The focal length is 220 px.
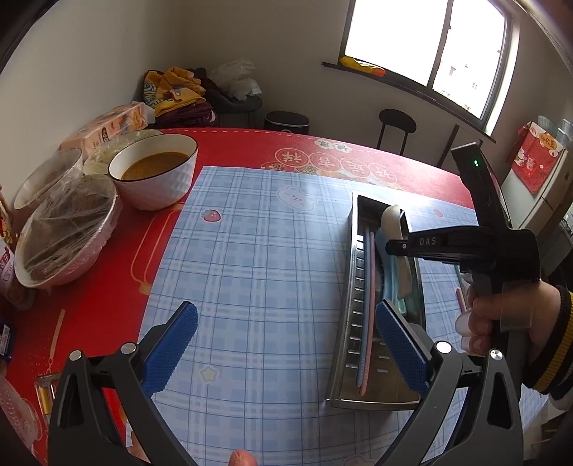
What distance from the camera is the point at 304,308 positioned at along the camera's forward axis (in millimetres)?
229

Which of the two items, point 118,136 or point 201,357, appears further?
point 118,136

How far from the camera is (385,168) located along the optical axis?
19.30 inches

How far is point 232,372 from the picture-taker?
0.568 feet

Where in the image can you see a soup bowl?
(154,175)

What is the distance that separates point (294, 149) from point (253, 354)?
424 millimetres

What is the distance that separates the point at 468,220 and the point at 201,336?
60.6 cm

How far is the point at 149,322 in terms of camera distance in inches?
7.41

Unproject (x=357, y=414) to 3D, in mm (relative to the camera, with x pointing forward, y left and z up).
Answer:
(154, -71, -169)

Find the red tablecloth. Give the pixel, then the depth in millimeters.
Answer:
[236,147], 449 millimeters

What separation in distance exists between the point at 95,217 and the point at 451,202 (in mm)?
705

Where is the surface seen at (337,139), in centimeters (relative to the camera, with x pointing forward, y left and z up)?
(121.6, -32.1, 60.0)

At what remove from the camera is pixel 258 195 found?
0.344m

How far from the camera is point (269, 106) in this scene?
3.502 feet

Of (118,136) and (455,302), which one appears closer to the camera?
(455,302)

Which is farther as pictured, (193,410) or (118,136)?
(118,136)

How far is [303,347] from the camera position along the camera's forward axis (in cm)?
20.0

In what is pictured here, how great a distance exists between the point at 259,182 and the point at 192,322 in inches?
11.84

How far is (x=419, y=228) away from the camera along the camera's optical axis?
352mm
